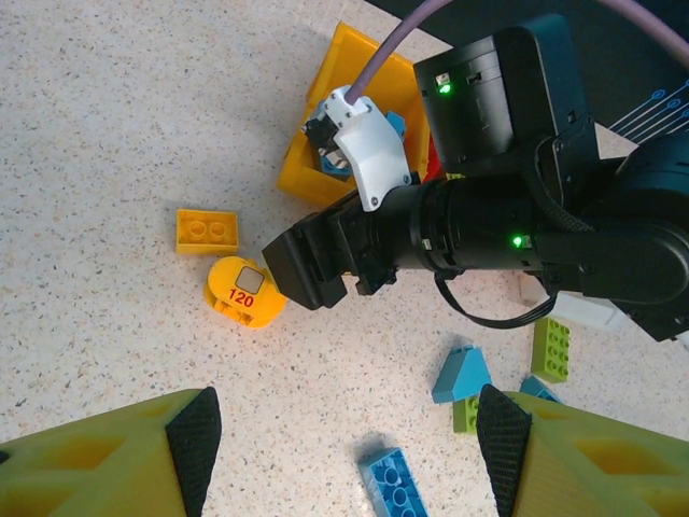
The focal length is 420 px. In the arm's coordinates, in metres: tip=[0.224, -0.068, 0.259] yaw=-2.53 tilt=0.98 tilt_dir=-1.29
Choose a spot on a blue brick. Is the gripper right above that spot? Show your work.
Blue brick: pixel (393, 486)
Going straight down, the gripper lands at: (201, 435)
Offset right in the picture ~ 0.146 m
Offset up in the picture ~ -0.034 m
Picture right, in the arm's axes = (cos(yaw), sin(yaw)) = (cos(-2.53), sin(-2.53)) = (-0.819, -0.574)
Picture up, in the arm's axes = (-sin(yaw), cos(yaw)) = (0.574, -0.819)
Move = offset right * picture right + offset up * picture up = 0.146 * (-0.819, -0.574) + (-0.034) * (0.574, -0.819) = (-0.139, -0.056) m
New position = tip + move = (0.224, -0.068) + (-0.139, -0.056) = (0.085, -0.124) m
Length of the move = sqrt((-0.139)**2 + (-0.056)**2) = 0.150 m
Lined up (within 0.02 m)? 0.150 >= 0.02, so no
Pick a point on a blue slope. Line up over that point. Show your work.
Blue slope: pixel (463, 373)
Going straight down, the gripper lands at: (201, 435)
Offset right in the picture ~ 0.215 m
Offset up in the picture ~ 0.056 m
Picture right, in the arm's axes = (cos(yaw), sin(yaw)) = (cos(-2.53), sin(-2.53)) = (-0.819, -0.574)
Picture up, in the arm's axes = (-sin(yaw), cos(yaw)) = (0.574, -0.819)
Move = offset right * picture right + offset up * picture up = 0.215 * (-0.819, -0.574) + 0.056 * (0.574, -0.819) = (-0.144, -0.169) m
New position = tip + move = (0.224, -0.068) + (-0.144, -0.169) = (0.080, -0.237) m
Length of the move = sqrt((-0.144)**2 + (-0.169)**2) = 0.222 m
Already lined up (within 0.02 m)? 0.222 >= 0.02, so no
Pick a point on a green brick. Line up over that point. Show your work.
Green brick: pixel (551, 347)
Going straight down, the gripper lands at: (201, 435)
Offset right in the picture ~ 0.343 m
Offset up in the picture ~ 0.094 m
Picture right, in the arm's axes = (cos(yaw), sin(yaw)) = (cos(-2.53), sin(-2.53)) = (-0.819, -0.574)
Picture up, in the arm's axes = (-sin(yaw), cos(yaw)) = (0.574, -0.819)
Move = offset right * picture right + offset up * picture up = 0.343 * (-0.819, -0.574) + 0.094 * (0.574, -0.819) = (-0.227, -0.274) m
New position = tip + move = (0.224, -0.068) + (-0.227, -0.274) = (-0.003, -0.342) m
Length of the move = sqrt((-0.227)**2 + (-0.274)**2) = 0.356 m
Already lined up (within 0.02 m)? 0.356 >= 0.02, so no
